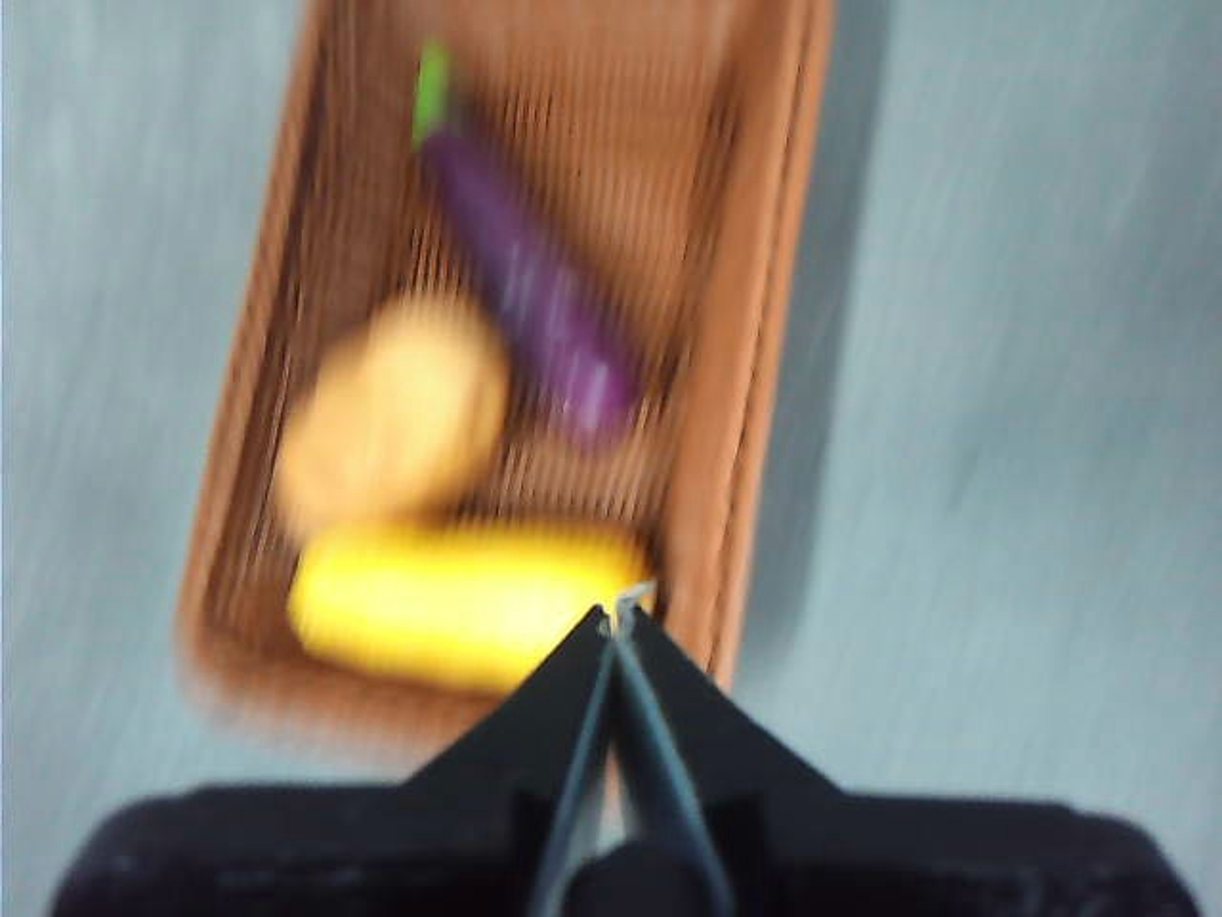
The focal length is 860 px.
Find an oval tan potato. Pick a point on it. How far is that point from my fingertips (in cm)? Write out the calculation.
Where the fingertips would meet: at (625, 621), depth ≈ 13.4 cm
Oval tan potato: at (394, 411), depth ≈ 28.9 cm
Forward = object depth − fingertip depth = 28.9 − 13.4 = 15.5 cm
Right of the fingertips ≈ -7.8 cm
Down from the fingertips ≈ -4.1 cm
Distance = √(forward² + right² + down²) = √(15.5² + (-7.8)² + (-4.1)²) = 17.8 cm
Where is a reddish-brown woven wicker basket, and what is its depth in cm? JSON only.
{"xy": [766, 383], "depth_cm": 28.0}
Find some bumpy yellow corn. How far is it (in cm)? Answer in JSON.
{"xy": [457, 600], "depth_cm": 29.2}
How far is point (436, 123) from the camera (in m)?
0.332
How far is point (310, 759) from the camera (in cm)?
35.1
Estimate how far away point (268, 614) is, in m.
0.314
